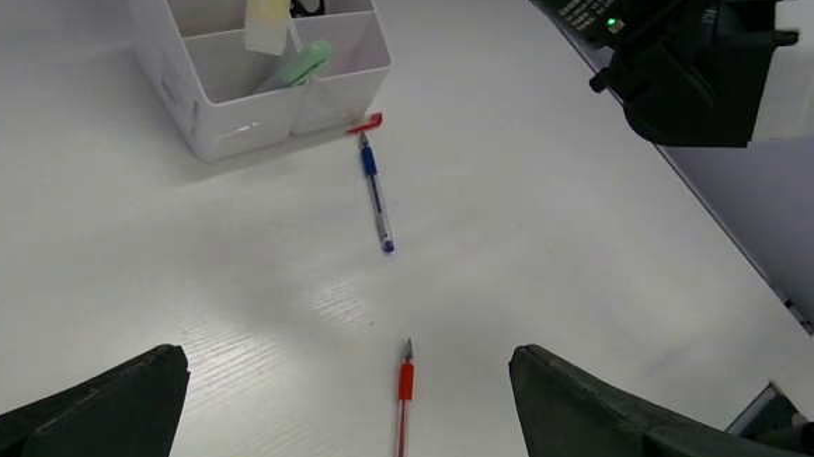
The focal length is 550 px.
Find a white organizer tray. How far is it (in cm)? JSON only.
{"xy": [188, 3], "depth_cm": 43.3}
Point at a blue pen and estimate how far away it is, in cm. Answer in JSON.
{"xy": [369, 164], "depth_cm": 52.6}
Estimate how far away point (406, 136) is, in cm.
57.0
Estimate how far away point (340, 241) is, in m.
0.480
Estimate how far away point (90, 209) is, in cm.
41.1
